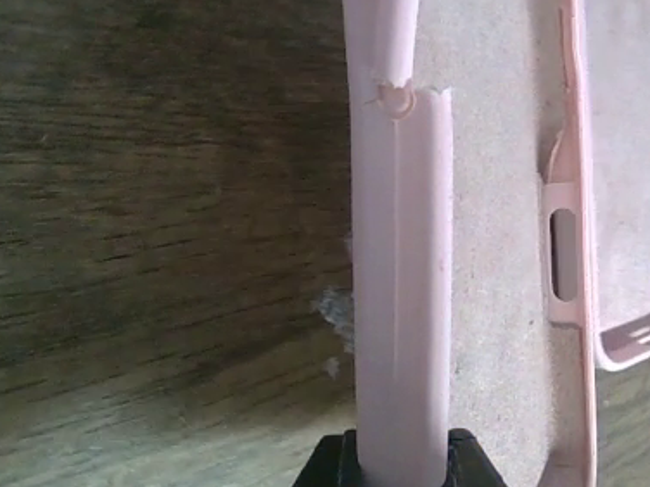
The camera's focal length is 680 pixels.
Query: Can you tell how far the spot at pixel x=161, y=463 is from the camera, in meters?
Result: 0.121 m
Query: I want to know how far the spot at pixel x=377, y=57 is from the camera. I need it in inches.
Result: 2.9 in
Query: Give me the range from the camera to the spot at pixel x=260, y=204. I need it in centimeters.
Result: 12.9 cm
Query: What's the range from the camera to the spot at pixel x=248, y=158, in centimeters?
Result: 12.7 cm
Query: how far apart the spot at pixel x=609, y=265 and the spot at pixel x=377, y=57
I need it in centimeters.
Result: 13.9 cm
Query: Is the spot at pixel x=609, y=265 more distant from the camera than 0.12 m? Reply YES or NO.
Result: YES
